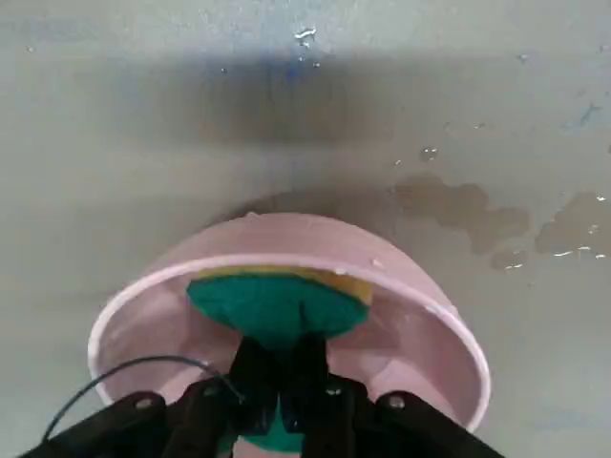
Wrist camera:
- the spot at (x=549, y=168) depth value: 16 cm.
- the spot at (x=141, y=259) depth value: 17 cm.
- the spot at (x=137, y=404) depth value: 10 cm.
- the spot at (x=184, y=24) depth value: 13 cm.
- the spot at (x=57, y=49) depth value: 13 cm.
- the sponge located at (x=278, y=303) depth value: 14 cm.
